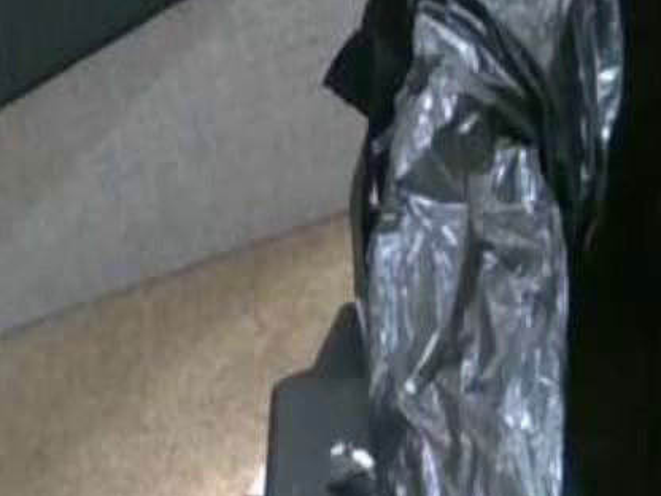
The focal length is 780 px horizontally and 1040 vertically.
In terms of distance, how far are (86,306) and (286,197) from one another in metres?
0.15

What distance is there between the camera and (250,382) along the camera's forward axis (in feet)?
1.58

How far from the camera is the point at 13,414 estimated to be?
19.65 inches

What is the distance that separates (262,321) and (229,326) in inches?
0.90

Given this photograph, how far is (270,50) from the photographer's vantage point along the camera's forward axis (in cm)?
44.4

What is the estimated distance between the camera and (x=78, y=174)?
45.6 centimetres

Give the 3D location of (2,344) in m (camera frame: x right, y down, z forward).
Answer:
(-0.233, 0.051, 0.530)

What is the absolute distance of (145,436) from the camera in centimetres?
47.3

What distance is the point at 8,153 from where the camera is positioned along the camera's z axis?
1.413 feet

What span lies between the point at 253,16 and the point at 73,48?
0.10 meters

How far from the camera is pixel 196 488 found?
0.45m

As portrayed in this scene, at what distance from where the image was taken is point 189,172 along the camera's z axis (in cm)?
47.9

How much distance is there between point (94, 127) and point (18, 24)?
88mm

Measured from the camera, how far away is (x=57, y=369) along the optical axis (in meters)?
0.51

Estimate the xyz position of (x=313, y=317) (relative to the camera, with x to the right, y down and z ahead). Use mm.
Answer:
(-12, 35, 502)

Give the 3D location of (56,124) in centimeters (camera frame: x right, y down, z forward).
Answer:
(-15.3, -5.1, 42.8)
